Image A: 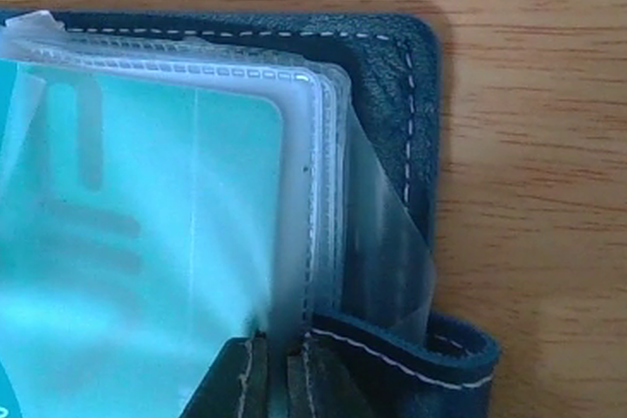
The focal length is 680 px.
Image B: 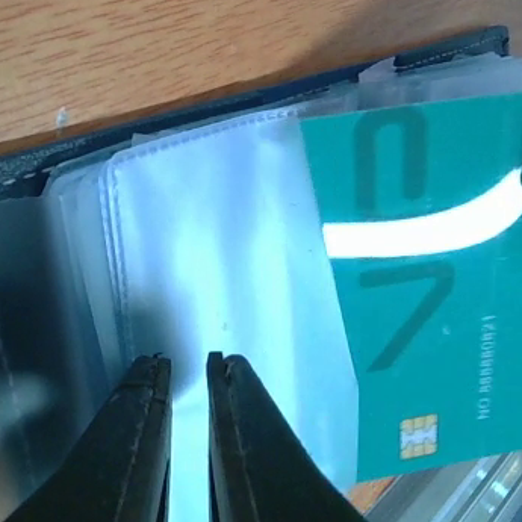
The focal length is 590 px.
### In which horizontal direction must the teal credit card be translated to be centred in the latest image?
left

